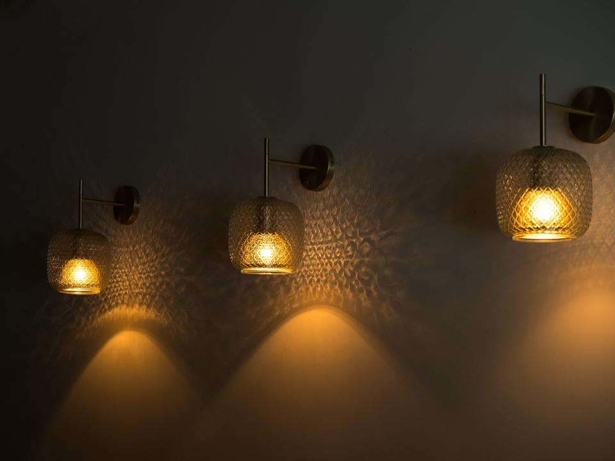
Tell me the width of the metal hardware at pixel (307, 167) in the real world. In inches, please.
4.0 in
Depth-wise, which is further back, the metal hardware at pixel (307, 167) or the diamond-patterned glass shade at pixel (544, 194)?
The metal hardware
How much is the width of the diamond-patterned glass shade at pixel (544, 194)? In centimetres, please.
18.3 cm
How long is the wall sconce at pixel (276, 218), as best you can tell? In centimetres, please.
33.7 cm
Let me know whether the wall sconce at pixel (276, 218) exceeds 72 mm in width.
Yes
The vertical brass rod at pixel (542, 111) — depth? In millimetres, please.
2116 mm
